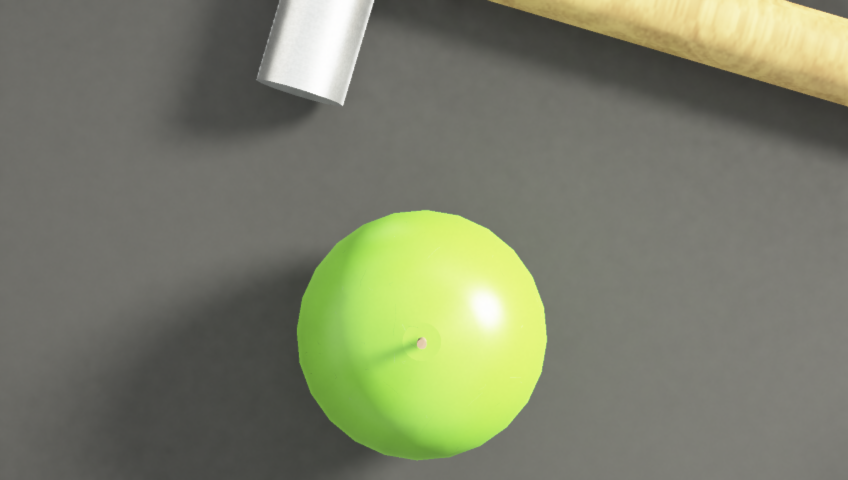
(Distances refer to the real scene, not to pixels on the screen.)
Between pixel column 531, row 264 and pixel column 580, row 234, the distance is 2 centimetres.
Pixel column 580, row 234 appears at a camera distance of 43 centimetres.
From the viewpoint of this photo, pixel column 531, row 264 is 43 centimetres away.
The camera is separated from pixel column 655, row 455 by 43 centimetres.
Pixel column 245, row 423 appears at a camera distance of 43 centimetres.
